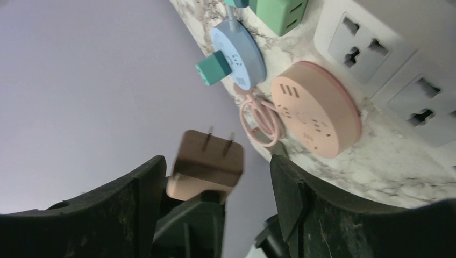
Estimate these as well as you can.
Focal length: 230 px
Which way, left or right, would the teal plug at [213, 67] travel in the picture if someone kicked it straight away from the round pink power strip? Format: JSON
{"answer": "left"}
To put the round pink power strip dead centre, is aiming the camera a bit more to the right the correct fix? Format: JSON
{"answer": "yes"}
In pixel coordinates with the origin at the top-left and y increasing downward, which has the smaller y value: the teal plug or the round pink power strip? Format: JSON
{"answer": "the teal plug"}
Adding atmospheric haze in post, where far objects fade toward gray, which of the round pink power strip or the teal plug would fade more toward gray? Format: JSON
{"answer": "the teal plug"}
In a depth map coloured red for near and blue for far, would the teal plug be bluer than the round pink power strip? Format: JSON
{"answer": "yes"}
